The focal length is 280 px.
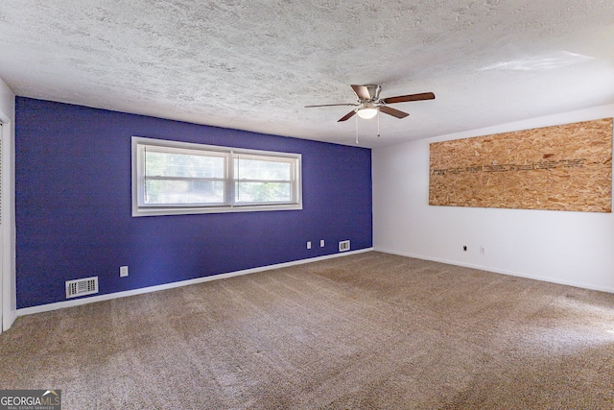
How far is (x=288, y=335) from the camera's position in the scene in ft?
8.96

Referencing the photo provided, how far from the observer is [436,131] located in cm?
511

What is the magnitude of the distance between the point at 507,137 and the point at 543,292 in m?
2.44

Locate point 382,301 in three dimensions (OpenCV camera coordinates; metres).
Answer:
(0.96, 1.22, 3.61)

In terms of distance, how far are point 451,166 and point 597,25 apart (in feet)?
11.9

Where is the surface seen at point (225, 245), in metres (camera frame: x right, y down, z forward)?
(-1.35, 0.67, 4.72)

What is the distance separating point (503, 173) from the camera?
15.6 feet

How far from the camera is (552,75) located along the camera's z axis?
275 cm

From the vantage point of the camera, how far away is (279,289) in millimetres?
4098

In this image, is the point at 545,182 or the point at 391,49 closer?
the point at 391,49

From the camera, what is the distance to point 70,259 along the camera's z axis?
3.47 meters

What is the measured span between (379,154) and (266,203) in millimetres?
3120

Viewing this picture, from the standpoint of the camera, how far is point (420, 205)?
5.96 meters

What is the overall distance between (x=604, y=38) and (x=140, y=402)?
13.5ft

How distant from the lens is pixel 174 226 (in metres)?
4.23

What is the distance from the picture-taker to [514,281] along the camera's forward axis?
4328 mm

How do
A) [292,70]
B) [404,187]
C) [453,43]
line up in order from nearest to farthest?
[453,43] < [292,70] < [404,187]

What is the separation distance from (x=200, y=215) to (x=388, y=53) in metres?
3.50

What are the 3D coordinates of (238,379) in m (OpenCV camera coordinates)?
(-0.50, 1.28, 2.07)

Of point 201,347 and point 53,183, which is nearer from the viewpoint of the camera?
point 201,347

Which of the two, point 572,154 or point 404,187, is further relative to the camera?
point 404,187

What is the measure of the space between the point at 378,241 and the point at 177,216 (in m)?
4.56

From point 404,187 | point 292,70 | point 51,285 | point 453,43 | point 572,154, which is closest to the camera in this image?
point 453,43
